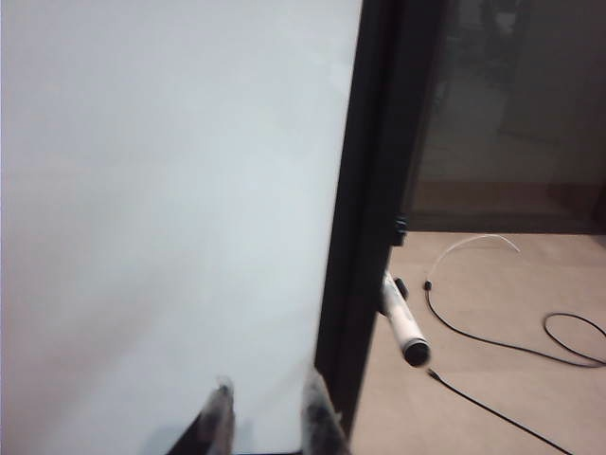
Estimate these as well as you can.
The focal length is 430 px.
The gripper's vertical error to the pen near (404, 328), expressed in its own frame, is 10.1 cm down.
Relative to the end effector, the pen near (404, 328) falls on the right.
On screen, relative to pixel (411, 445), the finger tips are higher.
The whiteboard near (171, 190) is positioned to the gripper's left.
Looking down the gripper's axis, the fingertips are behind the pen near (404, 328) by 12.3 cm.
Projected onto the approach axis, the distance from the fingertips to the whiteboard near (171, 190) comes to 15.6 cm.
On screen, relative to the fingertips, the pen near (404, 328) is higher.
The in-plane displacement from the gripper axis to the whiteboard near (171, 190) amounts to 7.2 cm to the left and 2.9 cm down.
